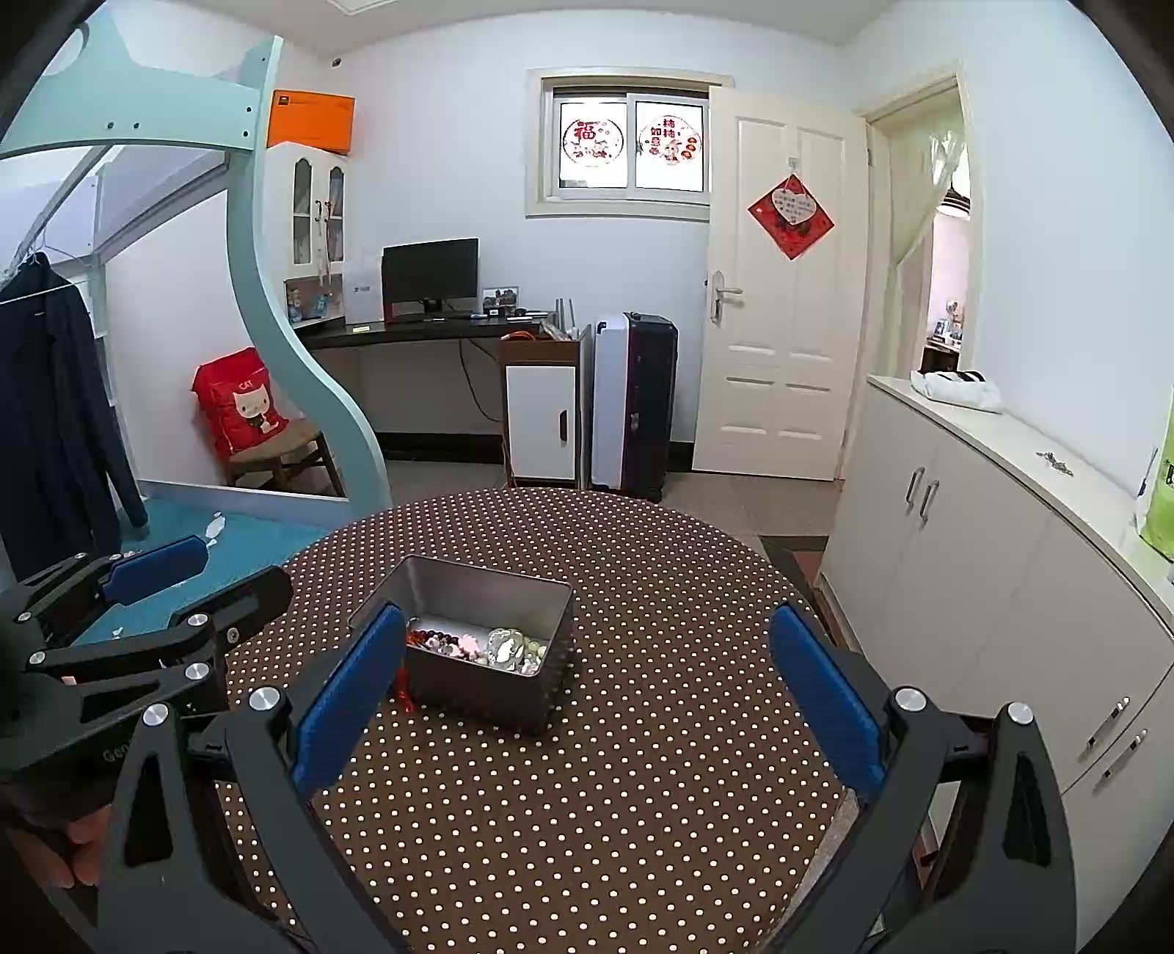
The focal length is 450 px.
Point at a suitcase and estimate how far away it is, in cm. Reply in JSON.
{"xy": [633, 346], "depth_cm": 171.3}
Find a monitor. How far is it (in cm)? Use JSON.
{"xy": [430, 273], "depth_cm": 198.0}
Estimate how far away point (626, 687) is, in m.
0.312
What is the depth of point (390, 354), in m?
2.279
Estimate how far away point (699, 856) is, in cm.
18.6
